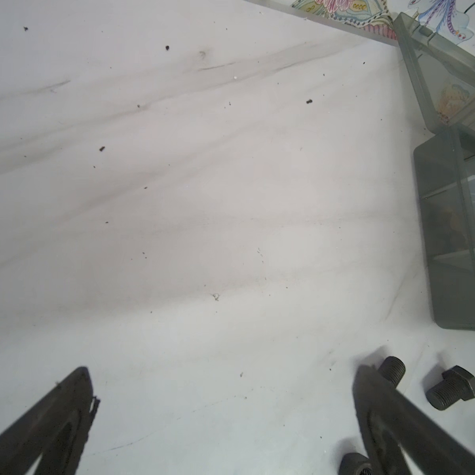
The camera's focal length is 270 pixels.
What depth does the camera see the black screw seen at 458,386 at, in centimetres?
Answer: Approximately 22.6 cm.
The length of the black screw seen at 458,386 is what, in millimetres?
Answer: I'd say 43 mm.
